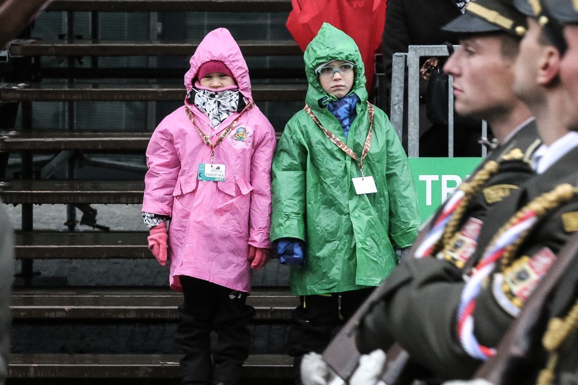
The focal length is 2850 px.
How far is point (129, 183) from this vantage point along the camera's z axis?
1733 cm

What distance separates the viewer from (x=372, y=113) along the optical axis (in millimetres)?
14147

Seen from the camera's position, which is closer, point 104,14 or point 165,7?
point 165,7

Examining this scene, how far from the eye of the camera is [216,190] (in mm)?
13857

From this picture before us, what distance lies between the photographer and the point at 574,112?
5198 millimetres

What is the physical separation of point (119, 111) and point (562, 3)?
1910 cm

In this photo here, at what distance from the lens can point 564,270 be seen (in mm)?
5198

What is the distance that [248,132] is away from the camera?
14.1 metres

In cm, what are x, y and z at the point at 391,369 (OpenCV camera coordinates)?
(24, 41, 665)

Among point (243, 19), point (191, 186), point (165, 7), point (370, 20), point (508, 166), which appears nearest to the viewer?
point (508, 166)

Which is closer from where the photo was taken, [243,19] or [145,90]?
[145,90]

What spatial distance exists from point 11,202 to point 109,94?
54.6 inches

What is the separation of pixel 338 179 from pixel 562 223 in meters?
8.01

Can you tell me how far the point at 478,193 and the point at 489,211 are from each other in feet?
1.19

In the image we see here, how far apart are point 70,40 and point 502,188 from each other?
13134 millimetres

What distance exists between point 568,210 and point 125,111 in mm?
18716

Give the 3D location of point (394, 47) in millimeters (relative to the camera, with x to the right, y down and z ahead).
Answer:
(573, -790, 15522)

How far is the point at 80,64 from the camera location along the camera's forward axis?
867 inches

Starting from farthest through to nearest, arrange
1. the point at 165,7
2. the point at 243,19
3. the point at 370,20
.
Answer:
the point at 243,19, the point at 165,7, the point at 370,20

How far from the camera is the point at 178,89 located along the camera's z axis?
17658 millimetres

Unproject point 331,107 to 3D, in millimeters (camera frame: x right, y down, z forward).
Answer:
(211, -419, 14121)

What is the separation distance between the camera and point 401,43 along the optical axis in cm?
1552

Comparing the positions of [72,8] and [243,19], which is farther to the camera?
[243,19]
